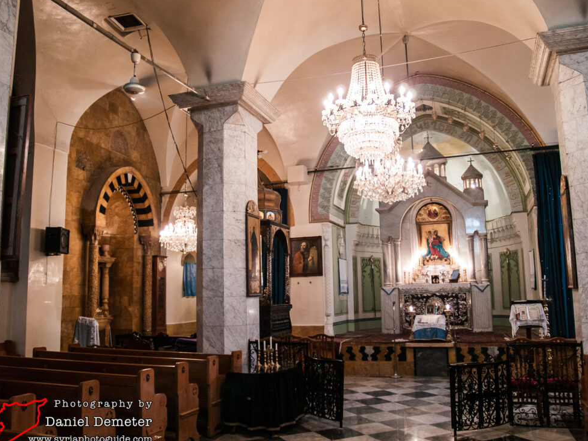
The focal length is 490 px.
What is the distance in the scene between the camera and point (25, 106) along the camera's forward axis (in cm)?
341

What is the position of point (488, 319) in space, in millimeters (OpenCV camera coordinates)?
(4585, 2331, 11544)

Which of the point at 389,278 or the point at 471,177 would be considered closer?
the point at 389,278

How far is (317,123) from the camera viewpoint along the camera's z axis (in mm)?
10553

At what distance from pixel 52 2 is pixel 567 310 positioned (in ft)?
30.1

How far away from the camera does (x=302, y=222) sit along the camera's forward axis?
1116cm

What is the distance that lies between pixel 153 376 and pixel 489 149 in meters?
10.2

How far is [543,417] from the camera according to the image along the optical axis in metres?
5.19

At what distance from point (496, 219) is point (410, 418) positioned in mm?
10512

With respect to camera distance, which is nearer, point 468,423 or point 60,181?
point 468,423

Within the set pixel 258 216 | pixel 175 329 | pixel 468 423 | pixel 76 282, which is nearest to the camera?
pixel 468 423

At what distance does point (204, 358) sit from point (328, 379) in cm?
135

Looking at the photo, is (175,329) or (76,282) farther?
(175,329)

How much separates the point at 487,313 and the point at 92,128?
9618 millimetres

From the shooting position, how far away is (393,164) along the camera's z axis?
9.12 m

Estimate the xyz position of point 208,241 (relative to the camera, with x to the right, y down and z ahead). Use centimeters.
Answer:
(-103, 25, 591)

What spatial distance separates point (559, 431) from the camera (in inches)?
189

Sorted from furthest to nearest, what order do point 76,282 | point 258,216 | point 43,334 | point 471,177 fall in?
point 471,177 > point 76,282 > point 43,334 > point 258,216

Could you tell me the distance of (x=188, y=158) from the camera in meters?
12.0

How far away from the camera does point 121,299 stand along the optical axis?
1079 centimetres

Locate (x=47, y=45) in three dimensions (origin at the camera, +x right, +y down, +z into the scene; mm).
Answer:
(-3666, -2610, 7344)

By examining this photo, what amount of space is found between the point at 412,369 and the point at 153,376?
5380mm

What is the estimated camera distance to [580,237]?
15.4 ft
